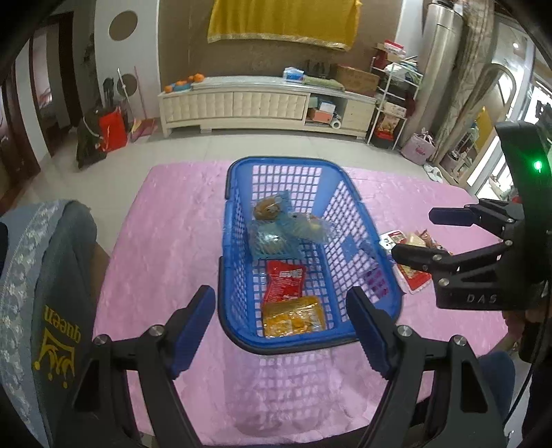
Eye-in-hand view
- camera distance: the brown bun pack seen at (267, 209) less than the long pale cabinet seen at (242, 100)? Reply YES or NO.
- YES
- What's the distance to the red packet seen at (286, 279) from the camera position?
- The camera sees the red packet seen at (286, 279) at a depth of 31.7 centimetres.
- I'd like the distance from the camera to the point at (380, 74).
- The point at (380, 74) has a depth from the camera of 128.5 centimetres.
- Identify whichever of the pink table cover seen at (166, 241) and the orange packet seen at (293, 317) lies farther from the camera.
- Of the pink table cover seen at (166, 241) and the orange packet seen at (293, 317), the one farther from the camera is the pink table cover.
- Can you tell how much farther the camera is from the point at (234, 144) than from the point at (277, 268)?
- The extra depth of the point at (234, 144) over the point at (277, 268) is 106.3 centimetres.
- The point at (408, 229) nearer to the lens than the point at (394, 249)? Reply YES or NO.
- NO
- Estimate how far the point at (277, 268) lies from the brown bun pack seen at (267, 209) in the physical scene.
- Between the brown bun pack seen at (267, 209) and the point at (277, 268), the distance is 9.5 centimetres.
